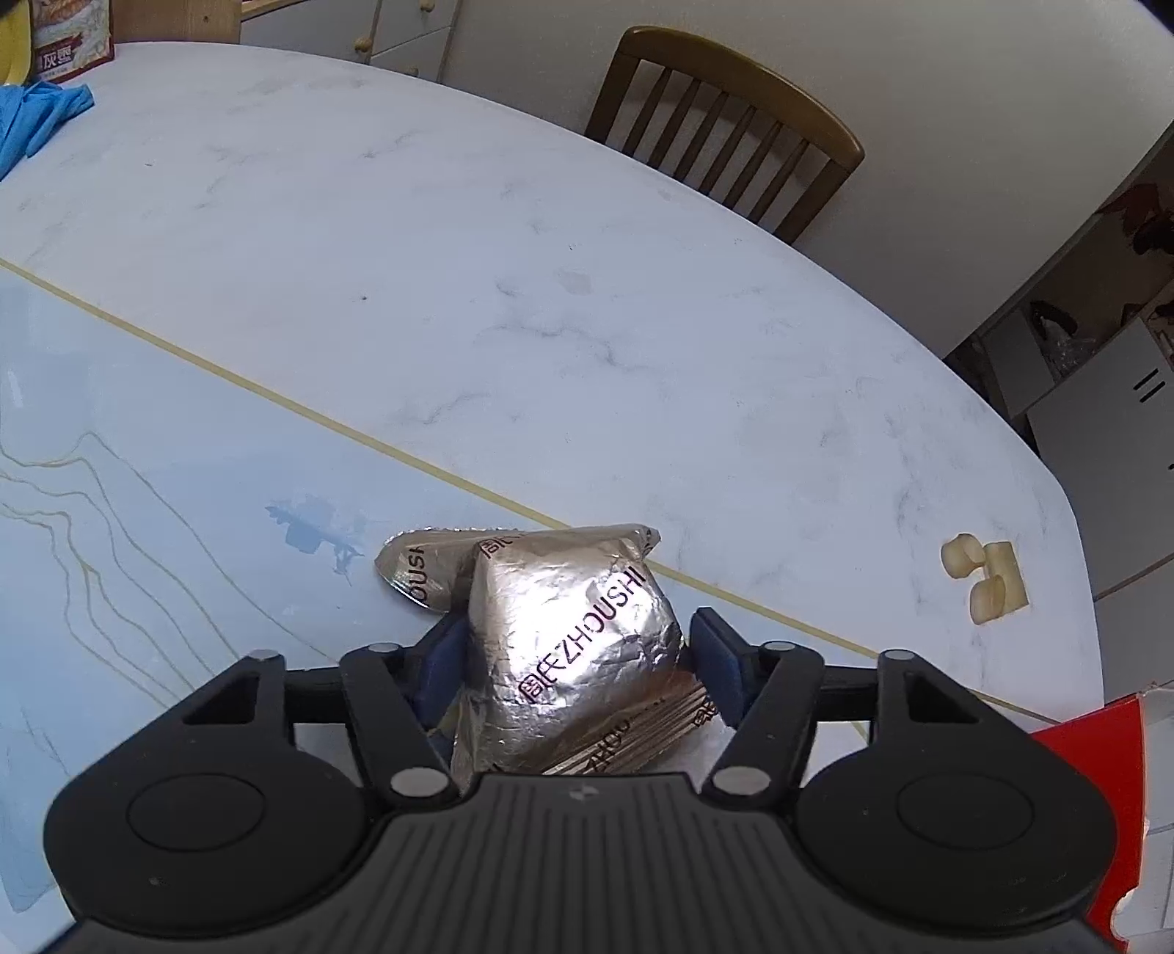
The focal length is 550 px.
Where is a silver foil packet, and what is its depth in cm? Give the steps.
Location: (577, 634)
Edge pixels: (468, 663), (681, 639)
Size in the image = sqrt((681 - 468)**2 + (663 - 639)**2) = 214 px
True size ~ 5.6 cm
Depth = focal length * true size / size in the image = 550 * 5.6 / 214 = 14.4 cm
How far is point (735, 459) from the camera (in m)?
0.250
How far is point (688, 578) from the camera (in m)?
0.211
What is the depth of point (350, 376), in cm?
20.1
